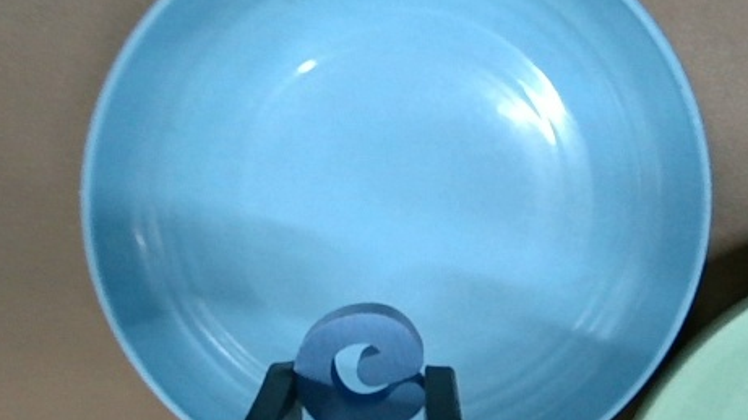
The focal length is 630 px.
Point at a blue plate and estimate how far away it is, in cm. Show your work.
Location: (200, 77)
Edge pixels: (89, 136), (710, 207)
Size in pixels = √((710 - 89)² + (207 - 136)²) = 625 px
True size ≈ 18.9 cm
Distance = focal length × true size / size in pixels = 630 × 18.9 / 625 = 19.1 cm
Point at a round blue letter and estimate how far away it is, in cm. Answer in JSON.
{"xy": [361, 367], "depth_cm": 14.9}
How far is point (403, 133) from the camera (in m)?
0.208
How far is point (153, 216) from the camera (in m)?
0.206
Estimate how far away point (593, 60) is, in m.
0.195
